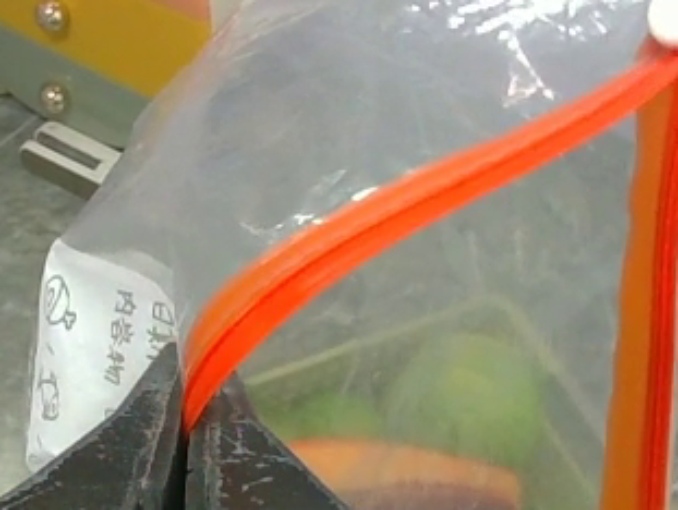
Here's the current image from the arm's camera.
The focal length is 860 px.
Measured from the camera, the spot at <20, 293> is 58.5 centimetres away.
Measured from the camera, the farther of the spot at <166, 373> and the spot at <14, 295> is the spot at <14, 295>.
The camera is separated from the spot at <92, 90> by 61.3 centimetres.
